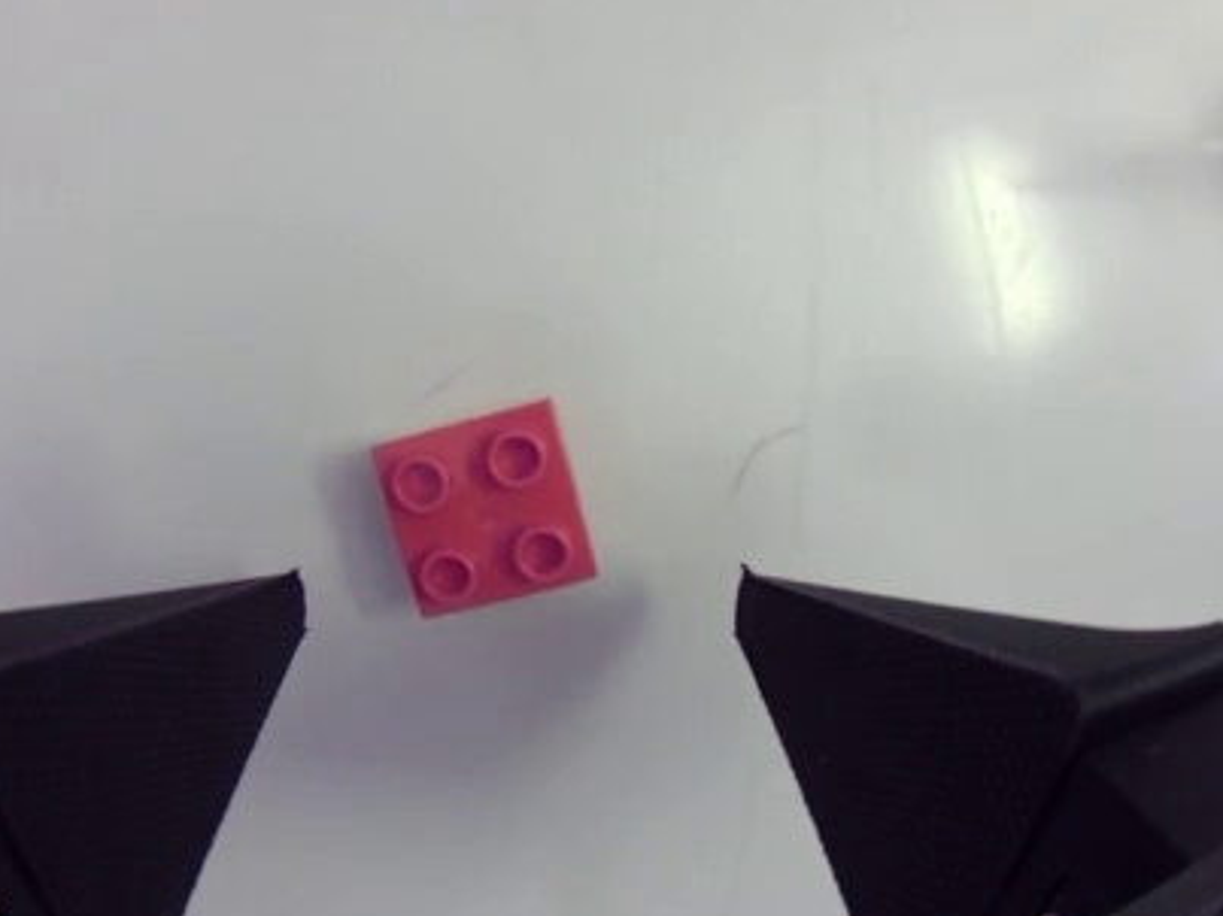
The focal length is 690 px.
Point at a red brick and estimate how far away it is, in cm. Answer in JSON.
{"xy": [484, 511], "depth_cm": 11.6}
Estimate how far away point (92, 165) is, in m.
0.134
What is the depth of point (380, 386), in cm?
13.3
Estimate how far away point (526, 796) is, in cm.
13.7
